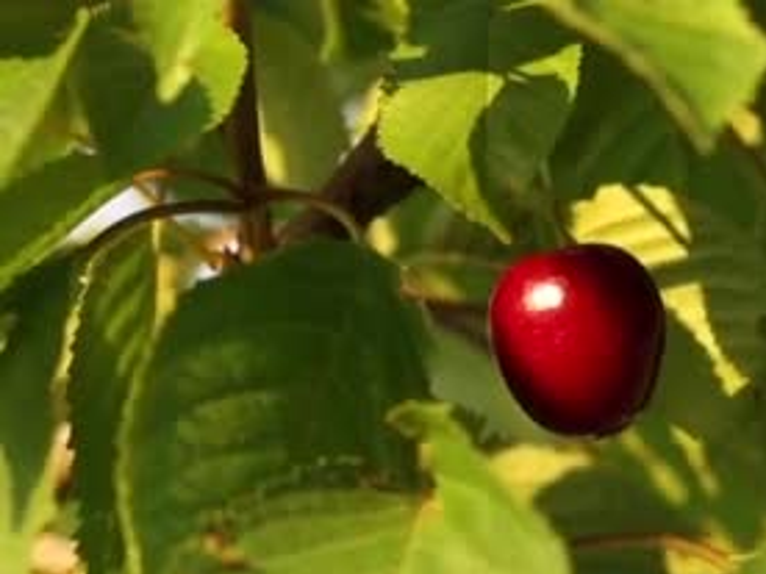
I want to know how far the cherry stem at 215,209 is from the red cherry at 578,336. 51 millimetres
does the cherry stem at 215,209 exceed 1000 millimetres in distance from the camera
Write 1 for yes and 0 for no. 0
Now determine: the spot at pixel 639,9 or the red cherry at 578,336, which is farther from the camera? the red cherry at 578,336
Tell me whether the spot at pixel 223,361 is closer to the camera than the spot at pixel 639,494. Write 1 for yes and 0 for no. 1
